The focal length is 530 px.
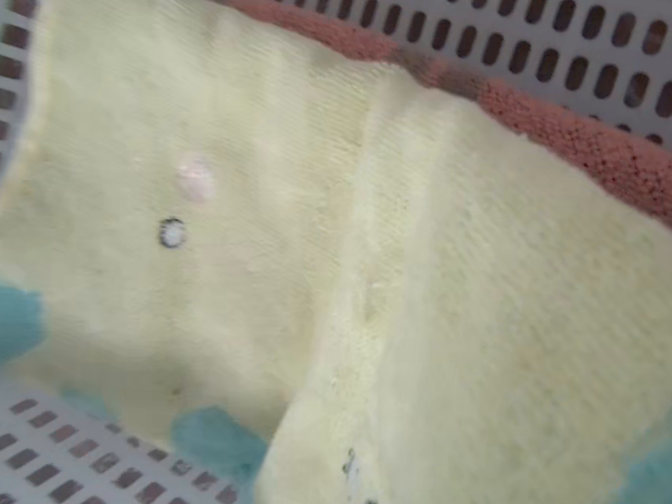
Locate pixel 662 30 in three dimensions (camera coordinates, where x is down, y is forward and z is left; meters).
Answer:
(-0.063, 0.143, -0.099)

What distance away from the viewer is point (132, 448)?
20.8 cm

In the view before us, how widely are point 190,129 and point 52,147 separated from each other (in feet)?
0.164

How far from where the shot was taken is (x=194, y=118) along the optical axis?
0.174 meters

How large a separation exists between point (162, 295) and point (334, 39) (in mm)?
95

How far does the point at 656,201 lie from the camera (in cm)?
13.0

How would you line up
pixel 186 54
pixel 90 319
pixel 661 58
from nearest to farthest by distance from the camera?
pixel 661 58
pixel 186 54
pixel 90 319

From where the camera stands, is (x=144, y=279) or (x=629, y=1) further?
(x=144, y=279)

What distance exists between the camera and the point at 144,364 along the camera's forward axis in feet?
0.627

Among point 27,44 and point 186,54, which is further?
point 27,44

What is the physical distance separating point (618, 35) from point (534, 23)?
1.05 inches

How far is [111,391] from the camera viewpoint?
19.5 centimetres

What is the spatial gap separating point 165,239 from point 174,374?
0.134 ft

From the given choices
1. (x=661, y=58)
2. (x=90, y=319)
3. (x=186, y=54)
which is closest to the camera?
(x=661, y=58)

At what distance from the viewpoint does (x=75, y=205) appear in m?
0.194

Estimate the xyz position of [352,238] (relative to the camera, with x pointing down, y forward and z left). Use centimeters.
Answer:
(-0.4, 13.9, -0.5)

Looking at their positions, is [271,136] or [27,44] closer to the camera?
[271,136]

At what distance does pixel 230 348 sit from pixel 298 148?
0.064m

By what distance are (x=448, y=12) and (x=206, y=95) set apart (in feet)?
0.270

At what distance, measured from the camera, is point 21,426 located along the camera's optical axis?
212mm

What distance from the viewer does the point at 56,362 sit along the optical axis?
0.201 m

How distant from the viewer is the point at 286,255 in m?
0.165

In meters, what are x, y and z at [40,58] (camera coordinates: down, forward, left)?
(-0.058, 0.184, 0.091)
